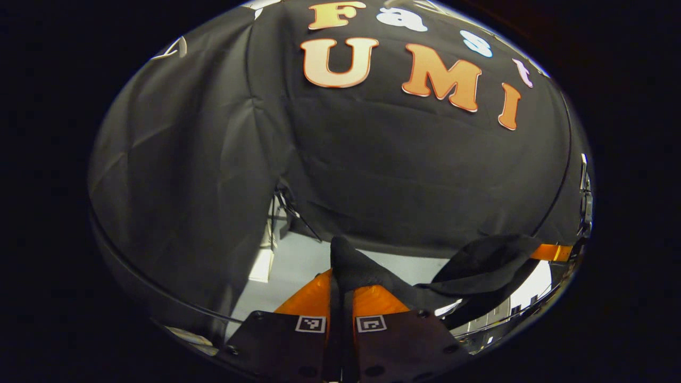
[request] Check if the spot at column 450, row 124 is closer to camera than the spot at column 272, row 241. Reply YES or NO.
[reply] YES.
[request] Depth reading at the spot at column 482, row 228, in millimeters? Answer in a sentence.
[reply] I'd say 756 mm.
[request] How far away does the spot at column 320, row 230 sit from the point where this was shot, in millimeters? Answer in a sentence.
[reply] That's 1075 mm.
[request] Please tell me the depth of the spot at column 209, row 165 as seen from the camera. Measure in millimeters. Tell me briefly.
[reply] 503 mm from the camera.
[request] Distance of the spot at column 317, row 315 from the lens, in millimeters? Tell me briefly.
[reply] Looks like 70 mm.
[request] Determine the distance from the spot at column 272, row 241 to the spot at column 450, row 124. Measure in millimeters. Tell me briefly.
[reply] Close to 1203 mm.
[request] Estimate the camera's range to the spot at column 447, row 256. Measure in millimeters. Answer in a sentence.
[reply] It's 965 mm away.
